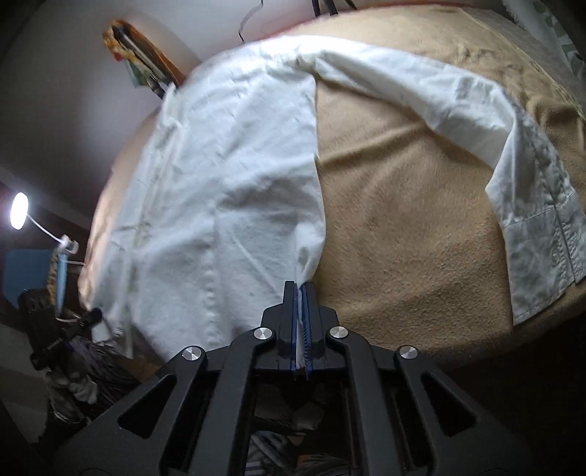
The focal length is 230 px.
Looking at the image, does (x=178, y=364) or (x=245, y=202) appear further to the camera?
(x=245, y=202)

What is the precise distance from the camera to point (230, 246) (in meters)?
0.166

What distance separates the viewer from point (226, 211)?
0.183 metres

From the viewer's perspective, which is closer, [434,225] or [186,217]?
[434,225]

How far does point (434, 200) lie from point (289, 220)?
9.9cm

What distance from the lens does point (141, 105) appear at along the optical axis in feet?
1.854

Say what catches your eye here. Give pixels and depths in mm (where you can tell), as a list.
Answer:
- tan blanket (414, 227): 123 mm
- small lamp (19, 211)
- cuff (542, 249)

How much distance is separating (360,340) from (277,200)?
11.9 cm

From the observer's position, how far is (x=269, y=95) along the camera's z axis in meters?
0.228

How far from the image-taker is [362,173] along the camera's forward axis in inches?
5.97

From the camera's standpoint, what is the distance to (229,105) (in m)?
0.270

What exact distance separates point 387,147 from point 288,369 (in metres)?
0.156

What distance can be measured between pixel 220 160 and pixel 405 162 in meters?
0.175

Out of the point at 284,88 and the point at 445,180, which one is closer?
the point at 445,180

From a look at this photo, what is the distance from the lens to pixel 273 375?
0.065 meters

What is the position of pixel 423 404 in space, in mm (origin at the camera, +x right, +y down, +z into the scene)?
(36, 47, 42)

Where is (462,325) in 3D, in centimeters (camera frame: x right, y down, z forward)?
(9.2, 4.9, 9.0)

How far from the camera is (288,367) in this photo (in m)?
0.065
